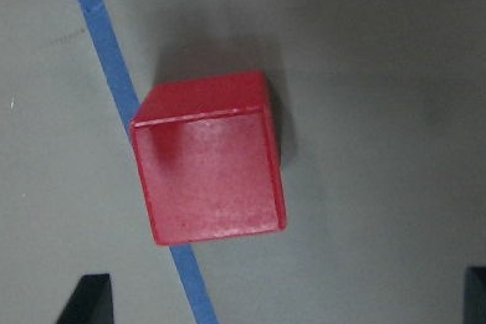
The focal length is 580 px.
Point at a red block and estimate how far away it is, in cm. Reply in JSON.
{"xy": [204, 130], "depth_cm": 19.8}
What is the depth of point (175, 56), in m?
0.240
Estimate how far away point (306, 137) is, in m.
0.248
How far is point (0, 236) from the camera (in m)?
0.263
